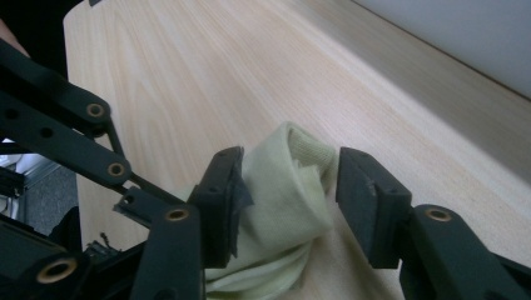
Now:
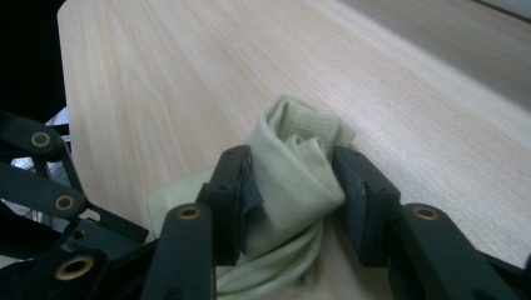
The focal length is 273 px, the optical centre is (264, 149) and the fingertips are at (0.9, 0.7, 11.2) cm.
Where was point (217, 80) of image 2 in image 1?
[220, 100]
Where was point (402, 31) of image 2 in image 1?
[386, 72]
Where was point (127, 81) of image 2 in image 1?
[133, 93]
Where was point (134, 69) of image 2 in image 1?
[141, 81]
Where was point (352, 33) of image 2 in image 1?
[343, 69]
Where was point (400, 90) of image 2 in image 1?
[381, 124]
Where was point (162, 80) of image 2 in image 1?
[167, 95]
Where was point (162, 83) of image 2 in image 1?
[167, 97]
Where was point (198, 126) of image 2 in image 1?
[201, 141]
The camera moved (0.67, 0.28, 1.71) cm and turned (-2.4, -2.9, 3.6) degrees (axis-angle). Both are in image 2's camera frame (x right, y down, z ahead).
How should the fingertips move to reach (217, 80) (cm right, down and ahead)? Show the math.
Same point in image 1: (220, 100)
Lens distortion: small, but the shift is too small to rely on once the turn is undone
Depth by eye ~ 17.0 cm
Right of the camera = (x - centre x) * depth / focal length = (217 - 264) * 17.0 / 273 = -2.9 cm
Down from the camera = (y - centre y) * depth / focal length = (80 - 149) * 17.0 / 273 = -4.3 cm
Offset = (right, down, depth) - fingertips = (-2.9, -4.3, 17.0) - (0.9, 0.7, 11.2) = (-3.8, -5.0, 5.8) cm
If I closed now, would that point be between the fingertips? no
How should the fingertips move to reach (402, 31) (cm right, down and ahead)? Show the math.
Same point in image 1: (386, 72)
Lens distortion: small
With the camera's turn undone = (386, 72) rotated by (2.4, 2.9, -3.6) degrees = (399, 49)
Parallax in y = 49 - 31 = 18 px
Pixels from centre = 49 - 149 = -100 px
Depth = (focal length * move down - pixels from centre * move ahead) / parallax = (273 * 0.28 - (-100) * 1.71) / 18 = (76.44 - (-171)) / 18 = 247.44 / 18 = 13.7 cm
Right of the camera = (x - centre x) * depth / focal length = (402 - 264) * 13.7 / 273 = 6.9 cm
Down from the camera = (y - centre y) * depth / focal length = (31 - 149) * 13.7 / 273 = -5.9 cm
Offset = (right, down, depth) - fingertips = (6.9, -5.9, 13.7) - (0.9, 0.7, 11.2) = (6.0, -6.6, 2.5) cm
If I closed now, would that point be between the fingertips? no
